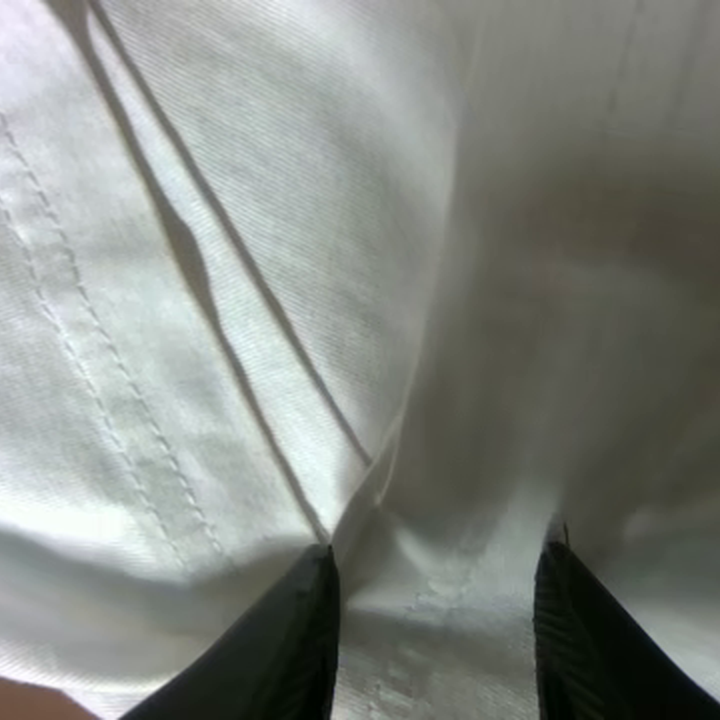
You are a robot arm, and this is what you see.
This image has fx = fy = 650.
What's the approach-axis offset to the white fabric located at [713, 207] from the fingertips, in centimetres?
about 1.3 cm
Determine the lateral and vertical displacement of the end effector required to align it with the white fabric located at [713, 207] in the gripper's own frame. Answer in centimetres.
right by 3.6 cm, then up by 5.4 cm
